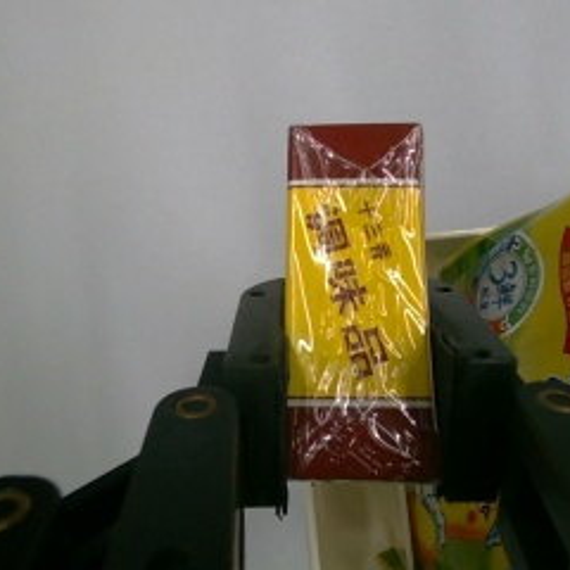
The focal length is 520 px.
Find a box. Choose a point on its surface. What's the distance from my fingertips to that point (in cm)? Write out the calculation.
Where the fingertips would meet: at (341, 315), depth ≈ 11.2 cm
Box: at (357, 300), depth ≈ 8.9 cm
Ahead = object depth − fingertip depth = 8.9 − 11.2 = -2.3 cm
Right of the fingertips ≈ 0.1 cm
Down from the fingertips ≈ -0.4 cm
Straight-line distance = √(ahead² + right² + down²) = √((-2.3)² + 0.1² + (-0.4)²) = 2.3 cm
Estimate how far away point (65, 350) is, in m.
0.257
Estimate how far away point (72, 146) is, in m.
0.271
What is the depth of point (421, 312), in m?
0.089
